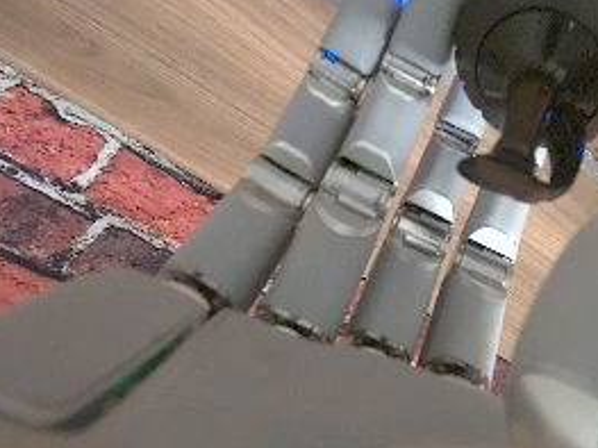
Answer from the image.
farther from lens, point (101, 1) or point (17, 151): point (17, 151)
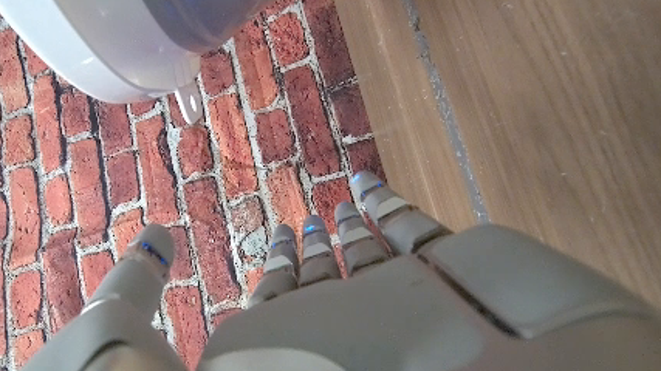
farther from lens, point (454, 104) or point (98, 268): point (98, 268)
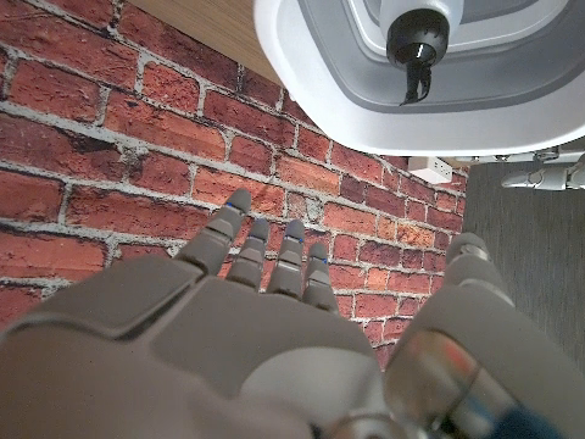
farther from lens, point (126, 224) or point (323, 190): point (323, 190)
